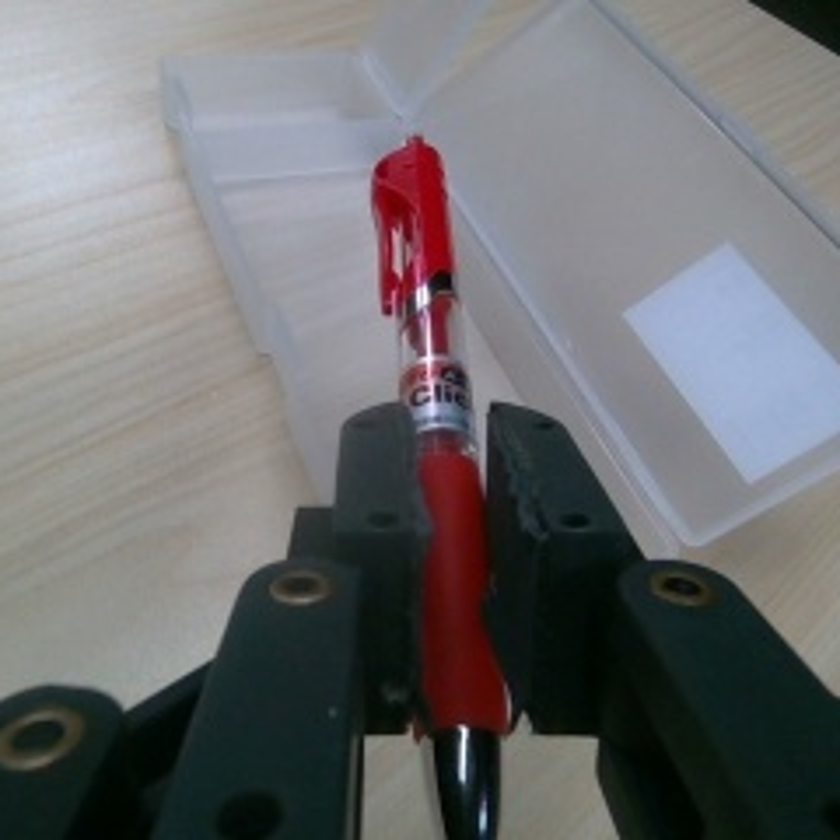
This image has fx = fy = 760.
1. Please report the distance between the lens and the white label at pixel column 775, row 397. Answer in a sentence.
In camera coordinates, the white label at pixel column 775, row 397 has a depth of 0.177 m.
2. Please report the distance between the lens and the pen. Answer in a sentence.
In camera coordinates, the pen has a depth of 0.087 m.
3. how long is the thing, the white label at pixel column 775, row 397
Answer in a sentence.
Based on the photo, the length of the white label at pixel column 775, row 397 is estimated at 0.054 m.
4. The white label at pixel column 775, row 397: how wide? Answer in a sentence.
A gripper closing on the white label at pixel column 775, row 397 needs an opening of about 0.031 m.
